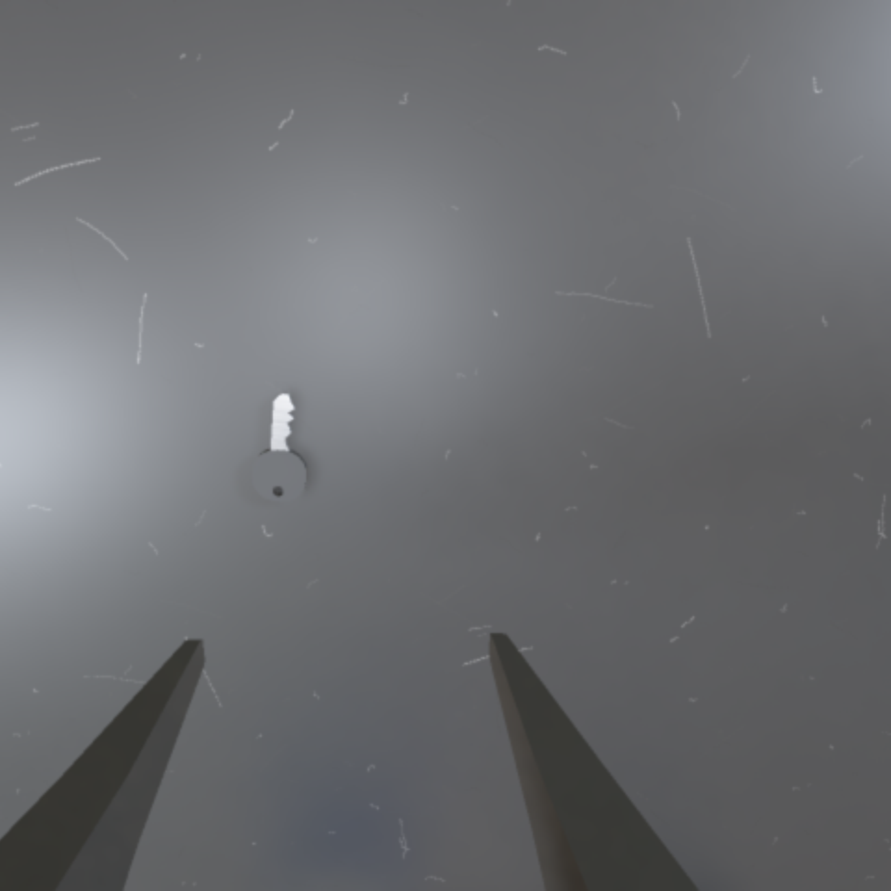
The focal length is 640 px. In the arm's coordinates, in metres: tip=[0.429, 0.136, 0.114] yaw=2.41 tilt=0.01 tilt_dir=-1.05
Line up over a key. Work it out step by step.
Key: at (281, 459)
Going straight down, the gripper lands at: (357, 539)
Offset right in the image ≈ -0.026 m
Offset up in the image ≈ 0.034 m
Image right, in the arm's axes = (cos(yaw), sin(yaw)) = (cos(2.41), sin(2.41)) = (-0.744, 0.668)
Image up, in the arm's axes = (-sin(yaw), cos(yaw)) = (-0.668, -0.744)
Move = offset right × image right + offset up × image up = -0.026 × (-0.744, 0.668) + 0.034 × (-0.668, -0.744) = (-0.003, -0.043) m
Target = tip + move = (0.429, 0.136) + (-0.003, -0.043) = (0.426, 0.093) m
Length of the move = √((-0.003)² + (-0.043)²) = 0.043 m
Lined up already (within 0.02 m)? 0.043 ≥ 0.02, so no
